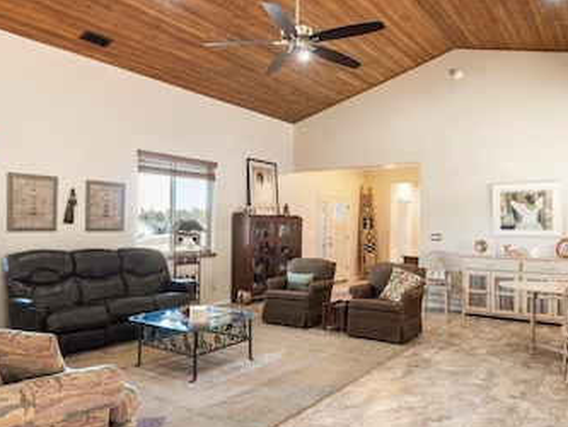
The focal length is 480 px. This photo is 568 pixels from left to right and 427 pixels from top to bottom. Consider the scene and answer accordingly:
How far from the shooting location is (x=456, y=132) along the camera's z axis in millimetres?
7509

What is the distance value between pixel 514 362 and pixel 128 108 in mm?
5462

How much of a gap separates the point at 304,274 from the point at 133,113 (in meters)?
3.14

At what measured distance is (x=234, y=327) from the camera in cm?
463

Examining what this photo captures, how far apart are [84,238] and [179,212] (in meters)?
1.66

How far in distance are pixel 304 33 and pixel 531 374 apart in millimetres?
3530

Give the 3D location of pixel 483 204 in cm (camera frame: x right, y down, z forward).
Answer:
(301, -13, 728)

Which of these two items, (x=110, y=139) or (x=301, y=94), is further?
(x=301, y=94)

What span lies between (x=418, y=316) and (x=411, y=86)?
393 cm

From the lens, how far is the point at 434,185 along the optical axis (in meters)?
7.69

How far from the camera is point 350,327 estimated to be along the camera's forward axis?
563 centimetres

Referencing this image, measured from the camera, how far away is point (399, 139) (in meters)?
8.02

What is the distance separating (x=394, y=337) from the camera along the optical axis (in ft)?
17.5

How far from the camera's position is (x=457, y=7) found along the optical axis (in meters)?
5.81

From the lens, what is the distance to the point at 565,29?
591cm

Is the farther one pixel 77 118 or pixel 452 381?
pixel 77 118

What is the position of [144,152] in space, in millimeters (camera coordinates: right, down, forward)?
(-1927, -827, 6648)

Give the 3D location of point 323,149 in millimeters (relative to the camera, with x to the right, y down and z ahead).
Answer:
(721, -1165, 8883)

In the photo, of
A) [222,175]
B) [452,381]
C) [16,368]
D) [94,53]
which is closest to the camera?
[16,368]

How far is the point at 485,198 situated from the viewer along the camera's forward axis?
7263 millimetres

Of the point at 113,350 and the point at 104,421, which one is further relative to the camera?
the point at 113,350

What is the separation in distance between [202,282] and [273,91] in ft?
10.6

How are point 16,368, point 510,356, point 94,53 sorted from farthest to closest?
point 94,53 → point 510,356 → point 16,368
